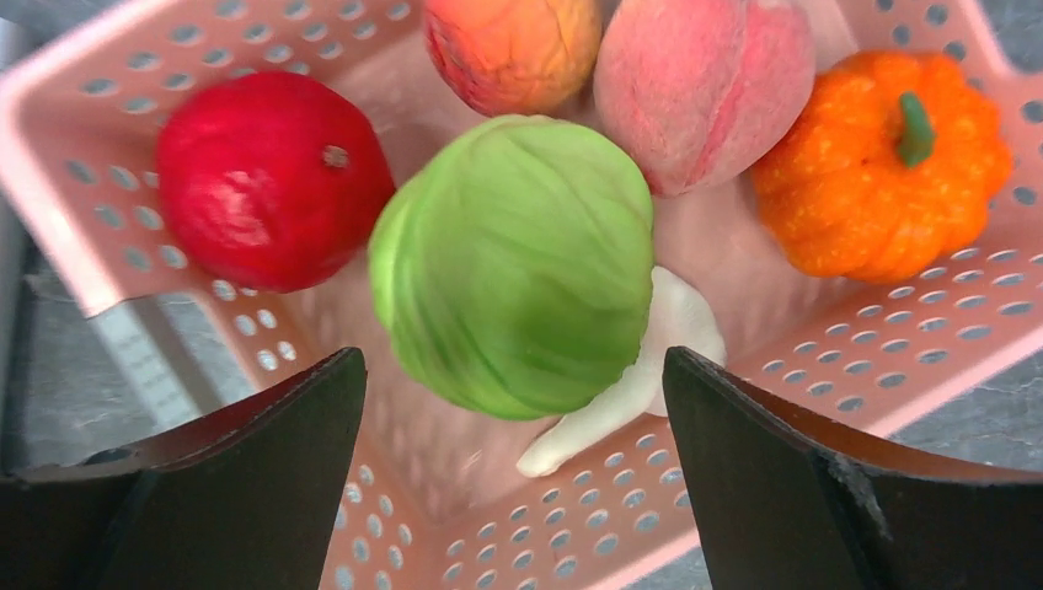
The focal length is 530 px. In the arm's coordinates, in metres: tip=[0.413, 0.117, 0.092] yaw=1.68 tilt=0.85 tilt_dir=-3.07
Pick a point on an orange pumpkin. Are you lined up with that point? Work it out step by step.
Orange pumpkin: pixel (881, 175)
Spot straight below the gripper: (513, 356)
Error right in the image ≈ 0.123 m
Error up in the image ≈ 0.056 m
Image right, in the arm's axes = (cos(yaw), sin(yaw)) = (cos(1.68), sin(1.68)) = (-0.109, 0.994)
Image up, in the arm's axes = (-sin(yaw), cos(yaw)) = (-0.994, -0.109)
Move = error right · image right + error up · image up = 0.123 · (-0.109, 0.994) + 0.056 · (-0.994, -0.109) = (-0.069, 0.116) m
Target = tip + move = (0.413, 0.117) + (-0.069, 0.116) = (0.344, 0.233) m
Distance to move = √((-0.069)² + 0.116²) = 0.135 m
Lined up (within 0.02 m)? 0.135 ≥ 0.02, so no
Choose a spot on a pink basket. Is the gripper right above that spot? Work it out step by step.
Pink basket: pixel (867, 353)
Spot straight below the gripper: (513, 356)
Error right in the image ≈ 0.124 m
Error up in the image ≈ -0.005 m
Image right, in the arm's axes = (cos(yaw), sin(yaw)) = (cos(1.68), sin(1.68)) = (-0.109, 0.994)
Image up, in the arm's axes = (-sin(yaw), cos(yaw)) = (-0.994, -0.109)
Move = error right · image right + error up · image up = 0.124 · (-0.109, 0.994) + (-0.005) · (-0.994, -0.109) = (-0.009, 0.124) m
Target = tip + move = (0.413, 0.117) + (-0.009, 0.124) = (0.404, 0.241) m
Distance to move = √((-0.009)² + 0.124²) = 0.124 m
Lined up (within 0.02 m)? 0.124 ≥ 0.02, so no
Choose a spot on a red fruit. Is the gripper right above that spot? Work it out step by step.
Red fruit: pixel (277, 184)
Spot straight below the gripper: (513, 356)
Error right in the image ≈ -0.067 m
Error up in the image ≈ 0.049 m
Image right, in the arm's axes = (cos(yaw), sin(yaw)) = (cos(1.68), sin(1.68)) = (-0.109, 0.994)
Image up, in the arm's axes = (-sin(yaw), cos(yaw)) = (-0.994, -0.109)
Move = error right · image right + error up · image up = -0.067 · (-0.109, 0.994) + 0.049 · (-0.994, -0.109) = (-0.041, -0.072) m
Target = tip + move = (0.413, 0.117) + (-0.041, -0.072) = (0.372, 0.045) m
Distance to move = √((-0.041)² + (-0.072)²) = 0.083 m
Lined up (within 0.02 m)? 0.083 ≥ 0.02, so no
